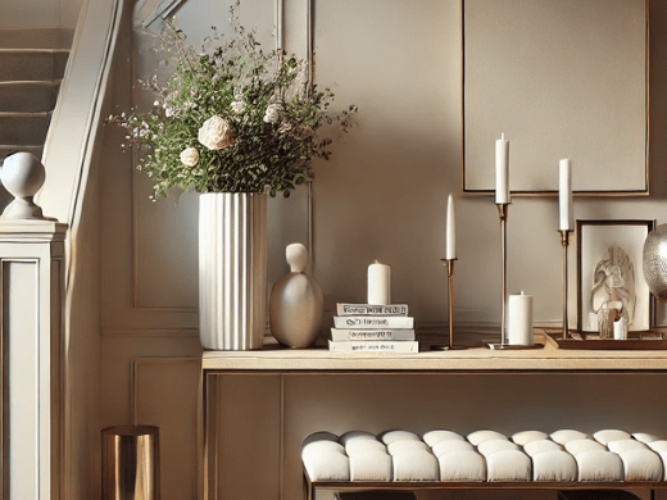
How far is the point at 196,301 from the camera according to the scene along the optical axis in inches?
143

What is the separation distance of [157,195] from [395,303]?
0.96m

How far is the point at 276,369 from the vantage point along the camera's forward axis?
314 cm

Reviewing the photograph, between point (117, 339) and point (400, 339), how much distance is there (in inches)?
42.0

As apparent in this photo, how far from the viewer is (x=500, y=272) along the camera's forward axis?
3694 mm

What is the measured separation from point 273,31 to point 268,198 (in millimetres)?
619

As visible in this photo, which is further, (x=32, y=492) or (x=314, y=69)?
(x=314, y=69)

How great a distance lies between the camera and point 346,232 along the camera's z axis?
3.64 m

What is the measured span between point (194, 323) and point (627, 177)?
1674 millimetres

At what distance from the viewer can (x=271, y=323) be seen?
335 centimetres

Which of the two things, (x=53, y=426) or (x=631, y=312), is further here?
(x=631, y=312)

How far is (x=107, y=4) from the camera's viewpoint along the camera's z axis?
3.56 m

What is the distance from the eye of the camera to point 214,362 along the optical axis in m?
3.11

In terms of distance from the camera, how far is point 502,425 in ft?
12.2

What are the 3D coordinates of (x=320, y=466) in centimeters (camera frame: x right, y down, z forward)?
(-4, 67, 305)

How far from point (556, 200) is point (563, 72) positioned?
0.47 m

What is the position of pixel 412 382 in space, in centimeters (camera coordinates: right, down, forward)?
(29, 49, 367)

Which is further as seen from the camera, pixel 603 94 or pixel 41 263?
pixel 603 94

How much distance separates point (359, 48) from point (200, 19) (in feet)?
1.96

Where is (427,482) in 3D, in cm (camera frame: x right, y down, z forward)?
(29, 72, 306)

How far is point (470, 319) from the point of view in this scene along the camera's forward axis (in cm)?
367
